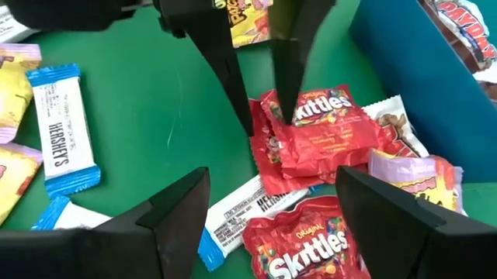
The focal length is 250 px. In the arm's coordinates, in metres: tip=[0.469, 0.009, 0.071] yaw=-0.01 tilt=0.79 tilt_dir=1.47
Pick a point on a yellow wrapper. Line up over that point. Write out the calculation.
Yellow wrapper: at (247, 11)
Spot straight below the gripper: (254, 206)
Gap right in the picture ≈ -0.007 m
Gap up in the picture ≈ 0.161 m
Picture right, in the arm's axes = (cos(yaw), sin(yaw)) = (cos(-0.01), sin(-0.01)) = (1.000, -0.010)
Picture up, in the arm's axes = (-sin(yaw), cos(yaw)) = (0.010, 1.000)
Move = gap right × picture right + gap up × picture up = -0.007 × (1.000, -0.010) + 0.161 × (0.010, 1.000) = (-0.005, 0.161) m
New position = tip + move = (0.469, 0.009) + (-0.005, 0.161) = (0.464, 0.170) m
Distance to move = √((-0.005)² + 0.161²) = 0.161 m
Lined up already (within 0.02 m)? 0.161 ≥ 0.02, so no
